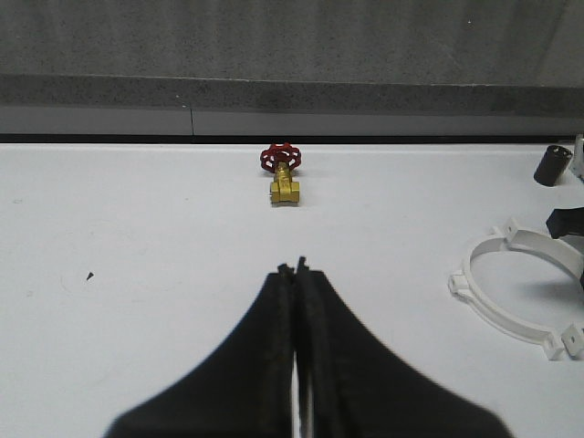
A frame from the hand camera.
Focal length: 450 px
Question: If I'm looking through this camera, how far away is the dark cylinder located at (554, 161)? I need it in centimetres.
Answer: 57.1 centimetres, roughly.

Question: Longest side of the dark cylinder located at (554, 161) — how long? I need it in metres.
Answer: 0.053 metres.

